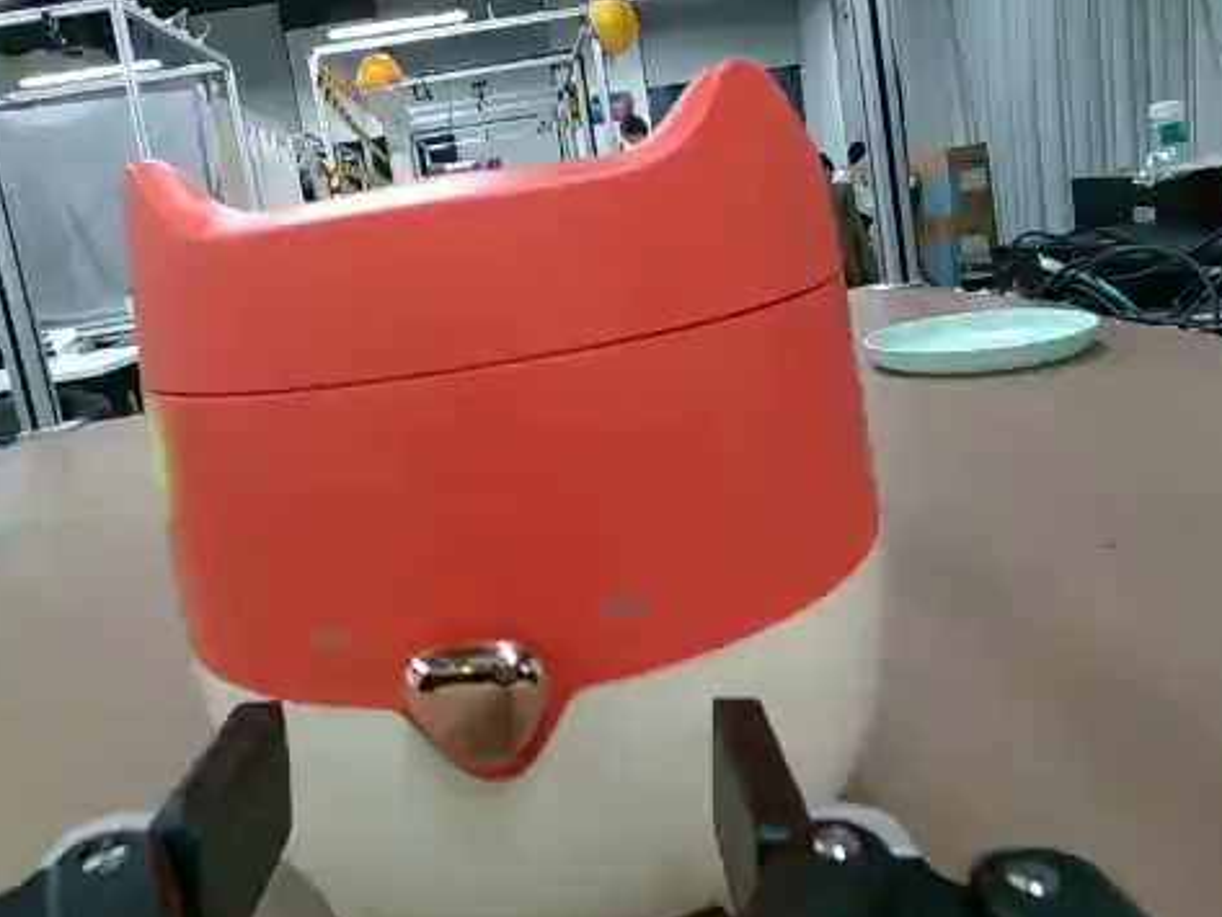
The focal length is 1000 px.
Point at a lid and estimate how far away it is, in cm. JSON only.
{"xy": [486, 267], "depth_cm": 17.6}
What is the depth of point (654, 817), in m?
0.200
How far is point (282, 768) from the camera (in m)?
0.144
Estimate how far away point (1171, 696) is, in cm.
30.3
